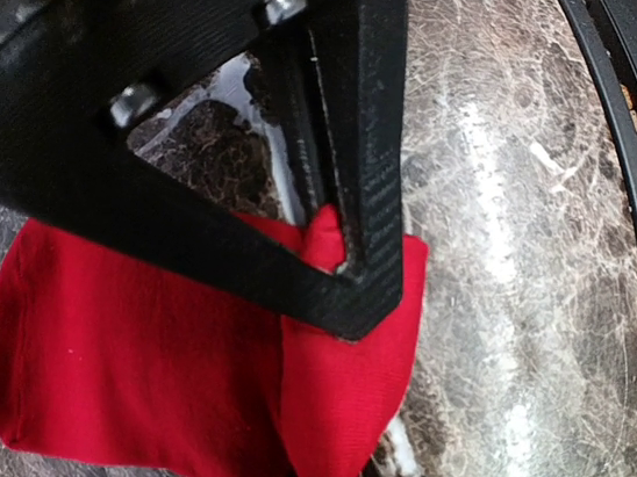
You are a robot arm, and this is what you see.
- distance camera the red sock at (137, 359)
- 10.5 cm
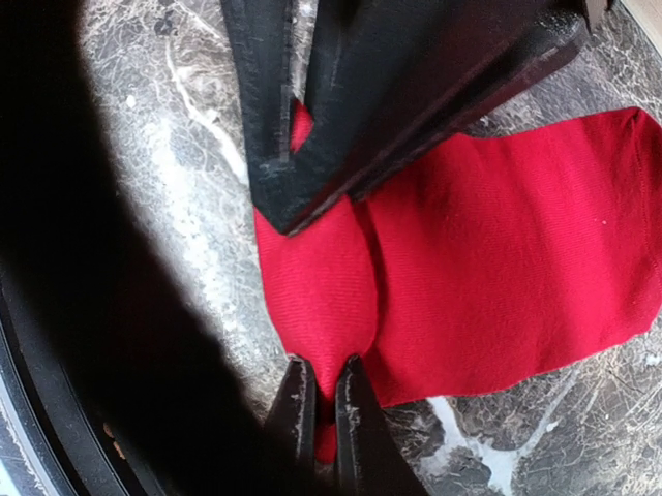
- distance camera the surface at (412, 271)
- 9.4 cm
